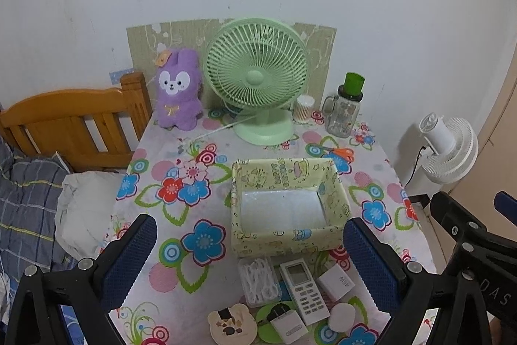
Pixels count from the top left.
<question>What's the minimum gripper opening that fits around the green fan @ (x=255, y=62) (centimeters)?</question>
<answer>21.5</answer>
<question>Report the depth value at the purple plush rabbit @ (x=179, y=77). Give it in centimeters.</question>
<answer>55.9</answer>
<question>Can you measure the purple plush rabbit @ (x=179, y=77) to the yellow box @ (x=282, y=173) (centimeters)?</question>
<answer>36.6</answer>
